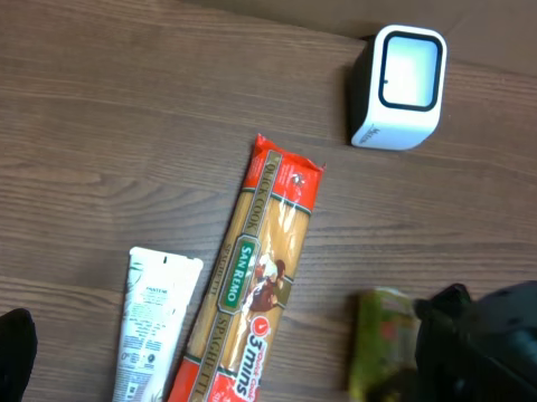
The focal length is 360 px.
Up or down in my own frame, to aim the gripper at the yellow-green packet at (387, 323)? down
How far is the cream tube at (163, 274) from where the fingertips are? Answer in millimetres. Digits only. 283
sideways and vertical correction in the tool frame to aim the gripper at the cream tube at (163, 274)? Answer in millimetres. 58 to the left / 156 down
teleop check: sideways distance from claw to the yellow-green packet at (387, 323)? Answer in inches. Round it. 6 to the right
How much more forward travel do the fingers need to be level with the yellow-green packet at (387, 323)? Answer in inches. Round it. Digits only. 8
